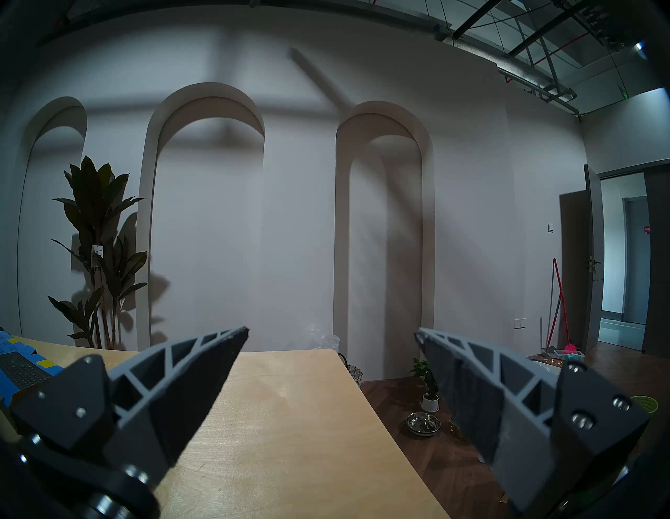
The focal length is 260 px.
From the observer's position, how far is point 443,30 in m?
2.016

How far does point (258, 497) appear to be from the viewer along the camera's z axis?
0.209m

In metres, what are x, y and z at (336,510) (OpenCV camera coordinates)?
(0.005, 0.238, 0.200)

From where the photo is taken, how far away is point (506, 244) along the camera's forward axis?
2070 mm

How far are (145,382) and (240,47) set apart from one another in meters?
2.299

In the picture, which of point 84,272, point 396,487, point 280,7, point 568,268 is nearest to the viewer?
point 396,487

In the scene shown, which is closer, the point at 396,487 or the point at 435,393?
the point at 396,487

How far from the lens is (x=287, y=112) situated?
5.566ft

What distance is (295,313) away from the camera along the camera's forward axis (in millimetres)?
1697

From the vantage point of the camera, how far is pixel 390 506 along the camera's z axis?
0.202 meters

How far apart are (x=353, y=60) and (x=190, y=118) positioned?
4.337 ft

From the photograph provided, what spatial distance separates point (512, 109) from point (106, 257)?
383.3cm

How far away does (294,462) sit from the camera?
265 mm

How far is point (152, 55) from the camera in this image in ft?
4.853

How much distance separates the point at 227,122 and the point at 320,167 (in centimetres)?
79.4

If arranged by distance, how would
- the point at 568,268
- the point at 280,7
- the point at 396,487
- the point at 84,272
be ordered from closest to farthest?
the point at 396,487, the point at 84,272, the point at 280,7, the point at 568,268

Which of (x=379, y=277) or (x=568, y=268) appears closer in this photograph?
(x=379, y=277)

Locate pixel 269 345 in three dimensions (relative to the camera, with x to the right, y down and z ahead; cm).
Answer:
(-41.1, 57.9, 165.9)

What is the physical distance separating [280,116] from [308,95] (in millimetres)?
270

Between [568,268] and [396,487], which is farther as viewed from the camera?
[568,268]

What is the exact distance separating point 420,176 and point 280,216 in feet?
4.110

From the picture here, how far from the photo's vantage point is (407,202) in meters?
2.090

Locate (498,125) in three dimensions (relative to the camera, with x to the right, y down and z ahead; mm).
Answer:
(1537, -1219, 2096)
